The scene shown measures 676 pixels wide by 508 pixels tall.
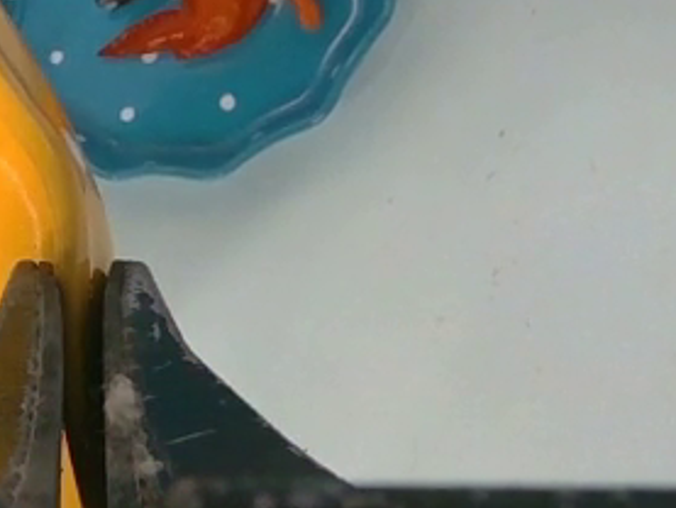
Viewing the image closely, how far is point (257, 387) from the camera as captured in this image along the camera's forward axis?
0.45 metres

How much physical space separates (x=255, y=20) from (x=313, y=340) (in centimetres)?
14.2

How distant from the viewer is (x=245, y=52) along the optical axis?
468 millimetres

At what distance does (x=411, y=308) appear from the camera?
0.45 meters

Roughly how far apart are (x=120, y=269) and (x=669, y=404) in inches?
13.10

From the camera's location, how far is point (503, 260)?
447mm

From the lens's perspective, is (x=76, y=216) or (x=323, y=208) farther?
(x=323, y=208)

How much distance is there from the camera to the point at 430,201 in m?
0.46

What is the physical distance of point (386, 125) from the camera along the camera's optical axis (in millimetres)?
463

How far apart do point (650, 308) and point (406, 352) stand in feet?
0.30

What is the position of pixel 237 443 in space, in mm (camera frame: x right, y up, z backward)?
(-8, -15, -86)

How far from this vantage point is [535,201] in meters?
0.45

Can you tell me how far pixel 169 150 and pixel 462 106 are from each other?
12.6 cm

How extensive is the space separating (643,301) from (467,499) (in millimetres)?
415

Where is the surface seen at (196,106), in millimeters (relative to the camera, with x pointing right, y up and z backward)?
(-64, 66, -466)

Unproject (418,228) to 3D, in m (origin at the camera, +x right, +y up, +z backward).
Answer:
(0.030, 0.011, -0.454)

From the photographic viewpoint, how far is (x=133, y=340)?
0.11 meters

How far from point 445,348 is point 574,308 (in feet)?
0.17

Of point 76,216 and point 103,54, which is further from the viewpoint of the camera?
point 103,54

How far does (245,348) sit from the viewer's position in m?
0.45
